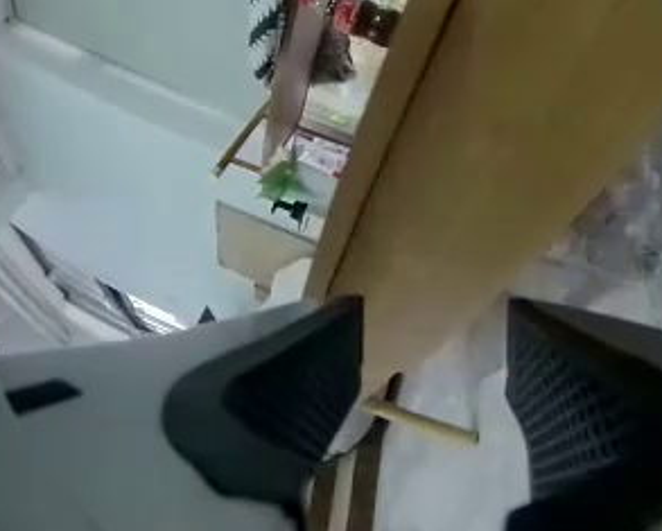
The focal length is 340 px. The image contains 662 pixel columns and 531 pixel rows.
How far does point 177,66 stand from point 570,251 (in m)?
1.548

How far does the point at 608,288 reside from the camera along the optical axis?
44.3cm

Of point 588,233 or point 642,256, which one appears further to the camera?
point 588,233

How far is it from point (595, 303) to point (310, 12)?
2.588 ft

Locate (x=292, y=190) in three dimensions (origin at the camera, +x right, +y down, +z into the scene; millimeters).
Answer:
(-77, -140, 675)

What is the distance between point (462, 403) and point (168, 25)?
1608 millimetres

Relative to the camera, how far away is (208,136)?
1356mm

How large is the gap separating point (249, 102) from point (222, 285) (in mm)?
1364

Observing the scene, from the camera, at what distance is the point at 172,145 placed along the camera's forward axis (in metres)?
1.401

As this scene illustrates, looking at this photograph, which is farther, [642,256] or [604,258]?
[604,258]

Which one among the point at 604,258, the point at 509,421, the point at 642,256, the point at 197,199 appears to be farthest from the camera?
the point at 197,199

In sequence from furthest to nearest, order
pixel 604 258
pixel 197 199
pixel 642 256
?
pixel 197 199 > pixel 604 258 > pixel 642 256

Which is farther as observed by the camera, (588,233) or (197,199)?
(197,199)

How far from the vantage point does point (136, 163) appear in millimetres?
1597

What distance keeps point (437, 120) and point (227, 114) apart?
149.9 cm

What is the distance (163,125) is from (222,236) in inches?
26.13

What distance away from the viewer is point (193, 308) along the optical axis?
9.825 feet

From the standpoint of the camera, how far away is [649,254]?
14.38 inches

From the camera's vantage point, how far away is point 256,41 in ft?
1.891

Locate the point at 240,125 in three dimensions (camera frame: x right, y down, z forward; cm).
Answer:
(-40.8, -56.2, 141.1)

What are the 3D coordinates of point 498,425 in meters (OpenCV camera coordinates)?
(0.321, 0.361, 0.690)

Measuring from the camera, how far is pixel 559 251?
1.944 ft

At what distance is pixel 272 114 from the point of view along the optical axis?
0.743 meters
